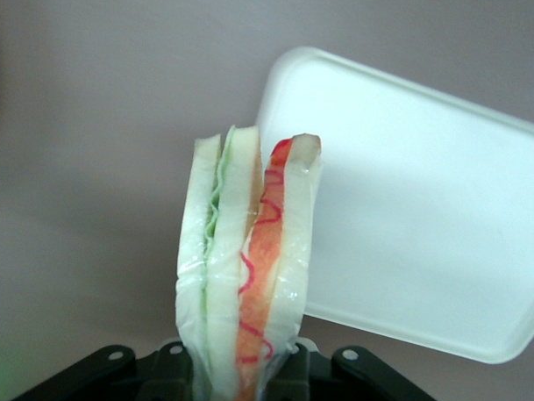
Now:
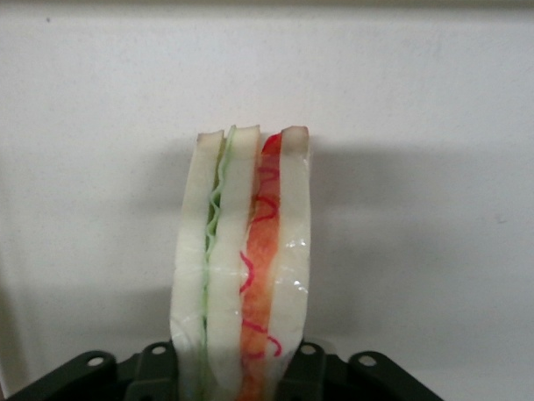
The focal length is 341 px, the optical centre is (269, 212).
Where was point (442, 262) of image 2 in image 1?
[463, 243]
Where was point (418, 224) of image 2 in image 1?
[460, 220]
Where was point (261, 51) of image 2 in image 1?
[423, 114]
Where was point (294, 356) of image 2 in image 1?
on the gripper
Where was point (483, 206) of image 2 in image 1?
[494, 221]
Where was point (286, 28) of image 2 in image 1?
[439, 108]
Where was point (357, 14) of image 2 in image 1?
[473, 112]
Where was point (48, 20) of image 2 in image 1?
[334, 69]
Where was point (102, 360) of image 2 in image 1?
on the gripper
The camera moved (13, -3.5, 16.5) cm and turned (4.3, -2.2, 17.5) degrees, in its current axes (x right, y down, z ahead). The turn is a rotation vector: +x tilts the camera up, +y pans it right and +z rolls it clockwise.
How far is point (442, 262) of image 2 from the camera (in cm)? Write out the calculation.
In image 1: (463, 243)
Lens distortion: small
Without the rotation = (463, 243) rotated by (-4.3, 2.2, -17.5) degrees = (485, 206)
Parallax in y = 206 − 262 = -56 px
Pixels from centre = 206 − 212 = -6 px
Depth = (focal length × move down − pixels from centre × move ahead) / parallax = (341 × (-3.5) − (-6) × 16.5) / (-56) = (-1193.5 − (-99)) / (-56) = -1094.5 / (-56) = 19.5 cm
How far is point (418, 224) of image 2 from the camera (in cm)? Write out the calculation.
In image 1: (460, 220)
Lens distortion: small
Without the rotation = (460, 220) rotated by (-4.3, 2.2, -17.5) degrees = (474, 185)
Parallax in x = 474 − 418 = 56 px
Pixels from centre = 474 − 269 = 205 px
Depth = (focal length × move right − pixels from centre × move ahead) / parallax = (341 × 13 − 205 × 16.5) / 56 = (4433 − 3382.5) / 56 = 1050.5 / 56 = 18.8 cm
